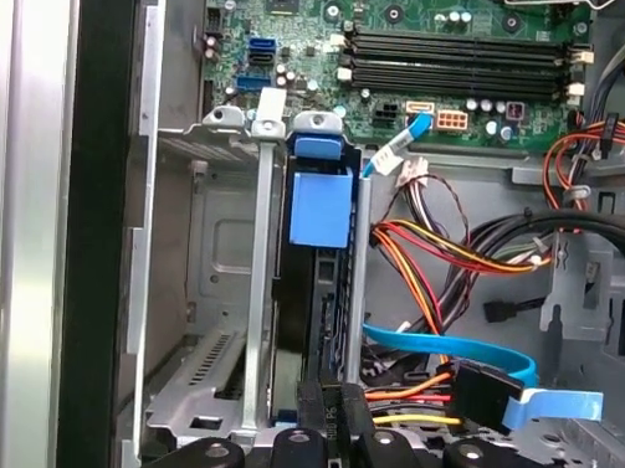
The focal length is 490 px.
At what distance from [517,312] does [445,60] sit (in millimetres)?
174

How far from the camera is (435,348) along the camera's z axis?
22.0 centimetres

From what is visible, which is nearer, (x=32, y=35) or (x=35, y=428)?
(x=32, y=35)

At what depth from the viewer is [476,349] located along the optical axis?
0.21m

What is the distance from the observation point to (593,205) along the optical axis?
0.29 metres

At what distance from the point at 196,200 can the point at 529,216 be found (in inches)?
8.17

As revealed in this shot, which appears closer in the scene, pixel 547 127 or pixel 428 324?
pixel 428 324

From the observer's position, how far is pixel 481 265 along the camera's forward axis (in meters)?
0.26

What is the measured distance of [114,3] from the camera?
15.7 centimetres

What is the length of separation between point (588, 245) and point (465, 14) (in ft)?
0.51

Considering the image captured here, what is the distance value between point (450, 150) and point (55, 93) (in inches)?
10.70

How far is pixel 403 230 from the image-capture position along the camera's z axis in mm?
288

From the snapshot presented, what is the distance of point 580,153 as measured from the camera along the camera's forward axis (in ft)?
0.99

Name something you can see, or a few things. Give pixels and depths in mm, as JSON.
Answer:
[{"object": "motherboard", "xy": [425, 24], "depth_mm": 308}]

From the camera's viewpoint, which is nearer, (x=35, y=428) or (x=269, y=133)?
(x=269, y=133)

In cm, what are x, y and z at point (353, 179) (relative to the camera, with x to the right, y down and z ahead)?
(1.5, -2.1, 18.6)

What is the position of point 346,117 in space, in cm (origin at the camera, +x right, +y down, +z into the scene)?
(2.1, -7.5, 31.3)

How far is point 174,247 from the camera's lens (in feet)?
0.95
